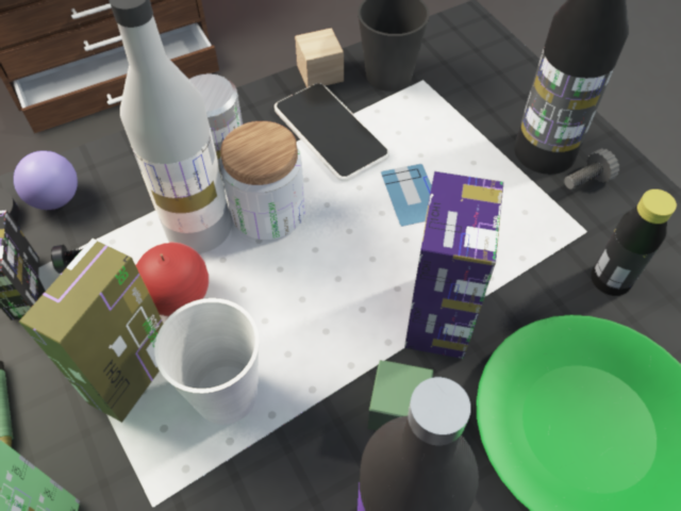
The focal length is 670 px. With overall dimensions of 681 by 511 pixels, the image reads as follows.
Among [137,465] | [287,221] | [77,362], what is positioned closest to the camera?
[77,362]

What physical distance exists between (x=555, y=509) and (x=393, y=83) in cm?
55.0

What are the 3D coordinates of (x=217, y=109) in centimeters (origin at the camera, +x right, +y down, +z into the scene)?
(-12.9, -15.4, 70.7)

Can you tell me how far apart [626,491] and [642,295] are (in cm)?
21.6

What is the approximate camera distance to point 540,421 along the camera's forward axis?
2.101 ft

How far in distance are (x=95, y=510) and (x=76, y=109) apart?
1593 millimetres

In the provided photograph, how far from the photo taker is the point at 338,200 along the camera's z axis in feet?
2.60

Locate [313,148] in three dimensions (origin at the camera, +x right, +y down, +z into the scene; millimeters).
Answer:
(-33, -132, 829)

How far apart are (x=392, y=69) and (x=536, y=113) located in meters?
0.20

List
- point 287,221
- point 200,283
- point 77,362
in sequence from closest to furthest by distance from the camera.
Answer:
point 77,362, point 200,283, point 287,221

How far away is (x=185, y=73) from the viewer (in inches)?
80.22

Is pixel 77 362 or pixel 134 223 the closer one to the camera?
pixel 77 362

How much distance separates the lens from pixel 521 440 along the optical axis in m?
0.63

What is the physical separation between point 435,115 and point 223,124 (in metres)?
0.29

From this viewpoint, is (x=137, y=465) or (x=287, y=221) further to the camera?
(x=287, y=221)

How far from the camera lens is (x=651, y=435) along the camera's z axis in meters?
0.63

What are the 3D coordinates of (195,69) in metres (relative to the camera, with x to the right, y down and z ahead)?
(-0.441, -0.563, 2.043)

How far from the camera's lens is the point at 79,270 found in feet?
1.76

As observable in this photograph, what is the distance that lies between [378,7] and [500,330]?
446mm

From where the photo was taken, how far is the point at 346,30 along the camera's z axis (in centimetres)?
221.7

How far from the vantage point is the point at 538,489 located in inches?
23.47

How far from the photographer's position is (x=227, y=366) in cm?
67.1
